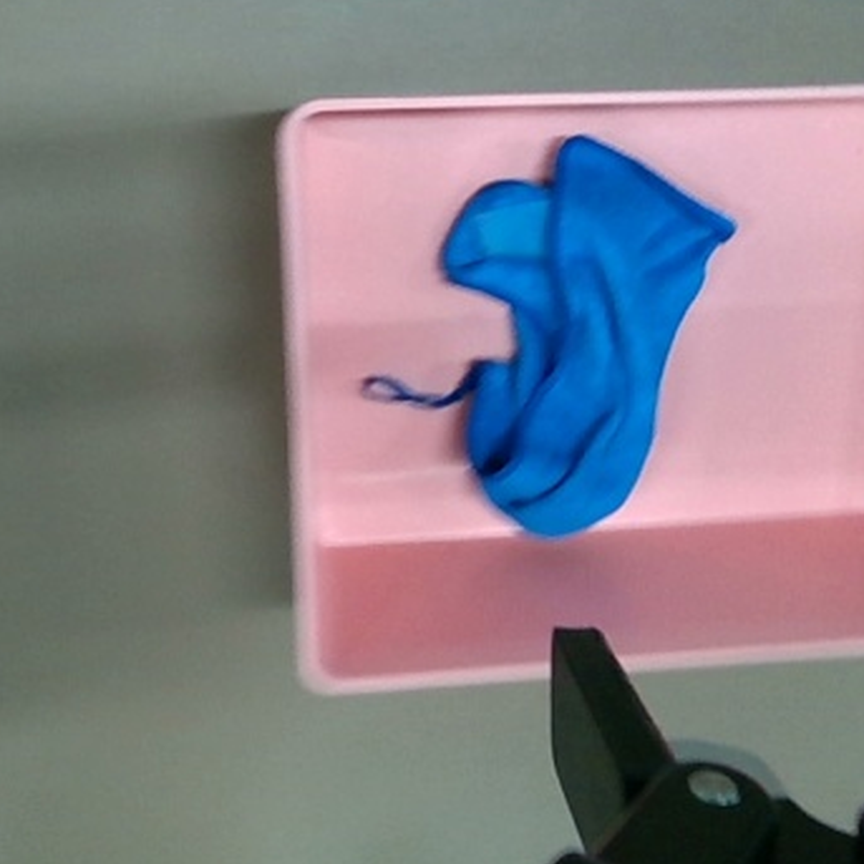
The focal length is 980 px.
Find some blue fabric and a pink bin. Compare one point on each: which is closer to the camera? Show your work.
Blue fabric: at (593, 253), depth ≈ 43.6 cm
Pink bin: at (852, 489), depth ≈ 51.0 cm
Comparison: 43.6 < 51.0
Closer: blue fabric
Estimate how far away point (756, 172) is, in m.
0.46
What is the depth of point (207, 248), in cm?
45.1
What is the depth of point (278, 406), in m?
0.47
